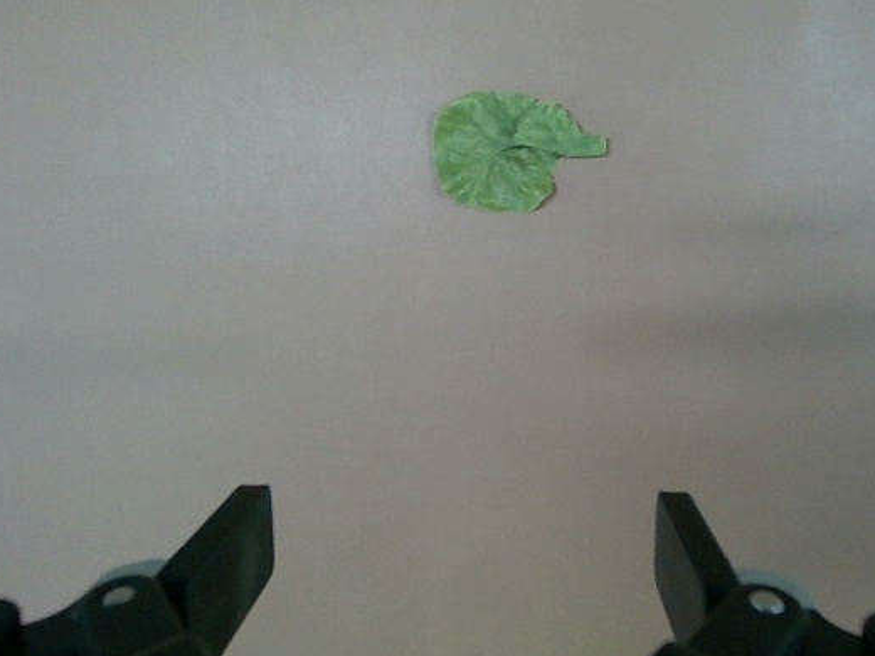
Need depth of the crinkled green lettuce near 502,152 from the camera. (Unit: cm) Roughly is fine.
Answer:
57 cm
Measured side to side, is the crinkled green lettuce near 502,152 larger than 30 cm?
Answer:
No
